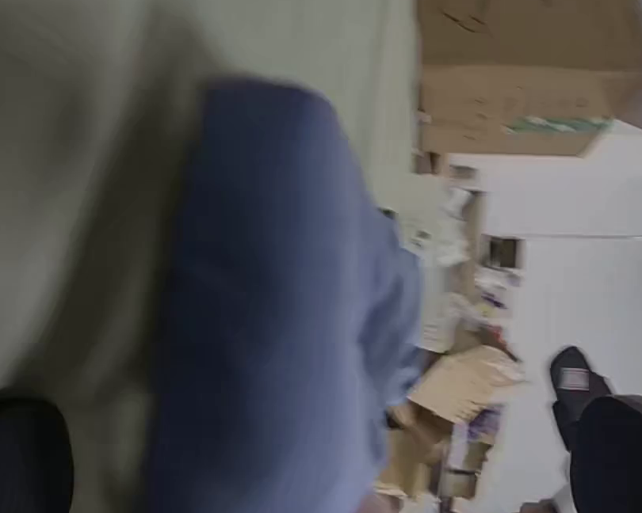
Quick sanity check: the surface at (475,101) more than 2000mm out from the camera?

No

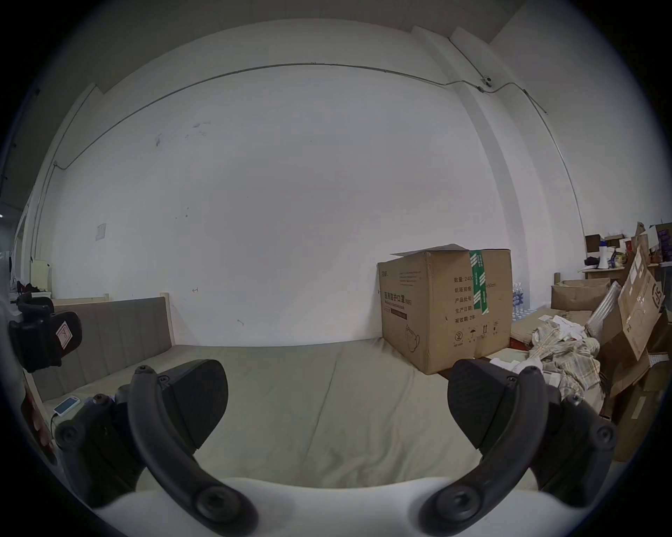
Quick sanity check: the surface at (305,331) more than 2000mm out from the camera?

No

